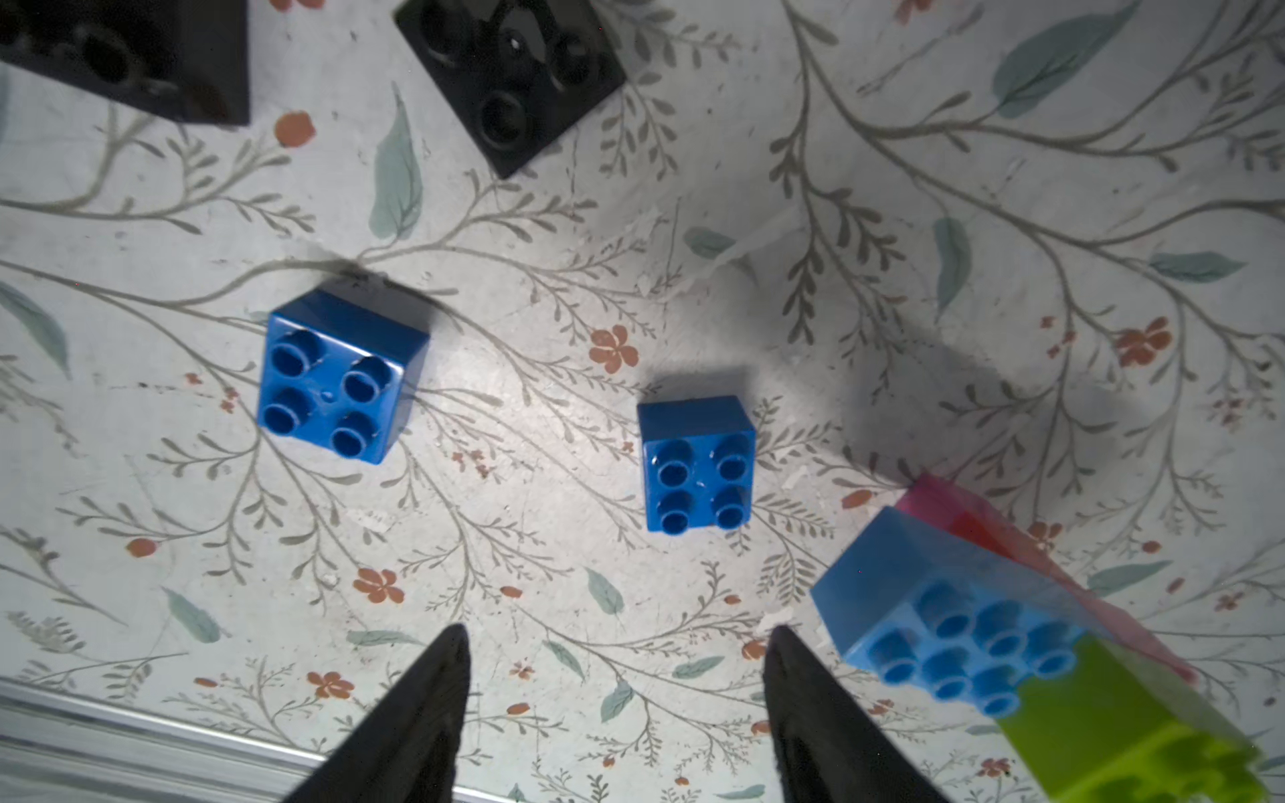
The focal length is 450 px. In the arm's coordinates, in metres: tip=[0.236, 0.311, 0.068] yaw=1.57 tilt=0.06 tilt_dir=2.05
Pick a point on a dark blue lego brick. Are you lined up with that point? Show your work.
Dark blue lego brick: at (698, 433)
Where the gripper would land: (617, 473)
Error right in the picture ≈ 0.021 m
Error up in the picture ≈ 0.024 m
Picture right, in the arm's axes = (cos(yaw), sin(yaw)) = (cos(1.57), sin(1.57)) = (0.001, 1.000)
Picture up, in the arm's axes = (-sin(yaw), cos(yaw)) = (-1.000, 0.001)
Move = error right · picture right + error up · picture up = 0.021 · (0.001, 1.000) + 0.024 · (-1.000, 0.001) = (-0.024, 0.021) m
New position = tip + move = (0.236, 0.311) + (-0.024, 0.021) = (0.212, 0.332) m
Distance to move = √((-0.024)² + 0.021²) = 0.032 m
Lined up (within 0.02 m)? 0.032 ≥ 0.02, so no
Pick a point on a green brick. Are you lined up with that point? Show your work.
Green brick: at (1113, 731)
Where the gripper would land: (617, 473)
Error right in the picture ≈ 0.104 m
Error up in the picture ≈ -0.015 m
Picture right, in the arm's axes = (cos(yaw), sin(yaw)) = (cos(1.57), sin(1.57)) = (0.001, 1.000)
Picture up, in the arm's axes = (-sin(yaw), cos(yaw)) = (-1.000, 0.001)
Move = error right · picture right + error up · picture up = 0.104 · (0.001, 1.000) + (-0.015) · (-1.000, 0.001) = (0.015, 0.104) m
New position = tip + move = (0.236, 0.311) + (0.015, 0.104) = (0.251, 0.415) m
Distance to move = √(0.015² + 0.104²) = 0.105 m
Lined up (within 0.02 m)? 0.105 ≥ 0.02, so no
